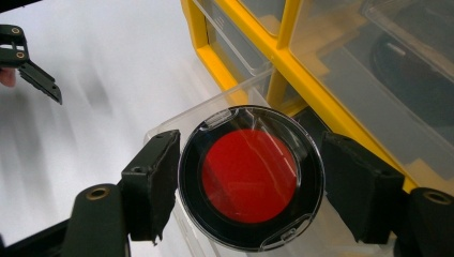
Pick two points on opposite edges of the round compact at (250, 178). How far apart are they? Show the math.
Physical size ≈ 5.1 cm
Edge pixels: (179, 178), (323, 178)
Size in the image = 323 - 179 = 144 px
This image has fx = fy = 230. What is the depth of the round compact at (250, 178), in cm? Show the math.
Distance from the camera = focal length · physical size / size in the image = 230 · 5.1 / 144 = 8.1 cm
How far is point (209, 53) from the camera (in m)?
0.276
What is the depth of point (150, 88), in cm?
28.2
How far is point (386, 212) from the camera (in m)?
0.065
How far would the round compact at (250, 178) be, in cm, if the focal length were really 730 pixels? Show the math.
Distance from the camera = focal length · physical size / size in the image = 730 · 5.1 / 144 = 25.9 cm
